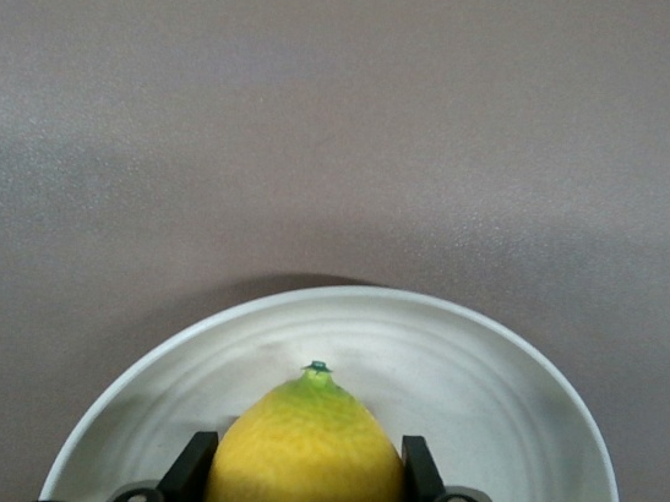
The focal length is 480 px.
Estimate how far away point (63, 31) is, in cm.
14.4
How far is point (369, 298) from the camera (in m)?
0.145
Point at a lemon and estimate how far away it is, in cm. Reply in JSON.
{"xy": [304, 492], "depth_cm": 11.7}
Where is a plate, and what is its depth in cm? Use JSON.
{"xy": [440, 371], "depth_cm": 16.4}
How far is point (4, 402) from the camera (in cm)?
16.0
